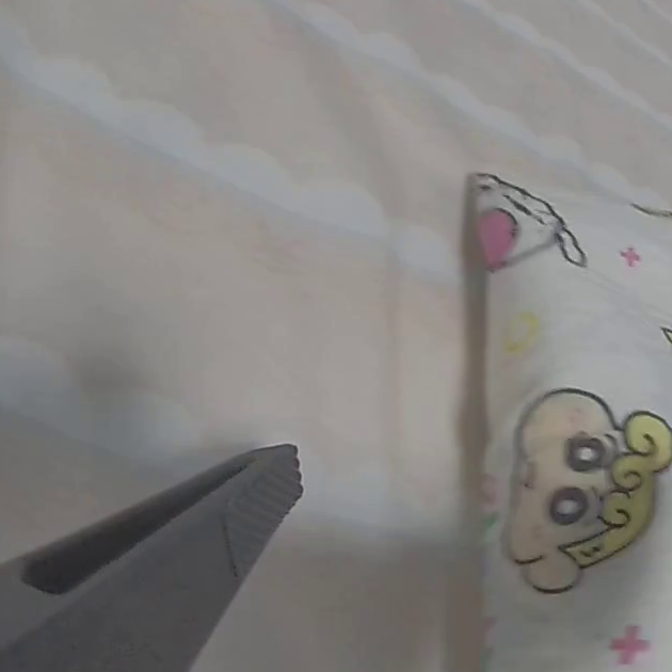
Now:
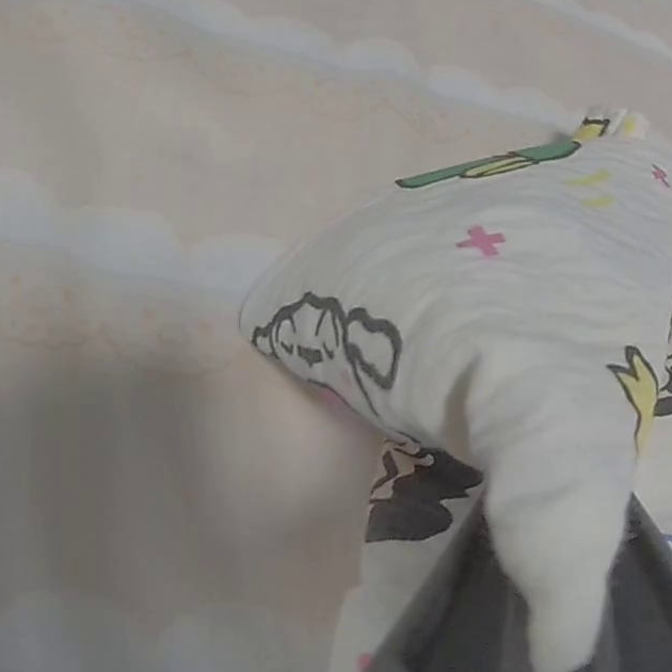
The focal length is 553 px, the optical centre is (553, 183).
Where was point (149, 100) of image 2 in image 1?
[431, 153]
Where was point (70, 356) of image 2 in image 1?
[393, 312]
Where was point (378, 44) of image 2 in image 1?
[561, 140]
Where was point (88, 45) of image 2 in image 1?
[387, 102]
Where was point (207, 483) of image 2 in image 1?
[472, 406]
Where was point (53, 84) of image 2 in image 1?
[368, 126]
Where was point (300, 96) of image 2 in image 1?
[519, 169]
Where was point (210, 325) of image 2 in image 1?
[476, 309]
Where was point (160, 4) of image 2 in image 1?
[429, 82]
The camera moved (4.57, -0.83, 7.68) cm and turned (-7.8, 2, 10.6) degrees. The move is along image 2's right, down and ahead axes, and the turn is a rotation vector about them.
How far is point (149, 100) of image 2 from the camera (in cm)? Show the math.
In image 1: (431, 153)
Lens distortion: too large to triangulate
Depth ≈ 11.9 cm
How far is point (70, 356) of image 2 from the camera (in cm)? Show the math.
In image 1: (393, 312)
Lens distortion: too large to triangulate
Depth ≈ 8.2 cm
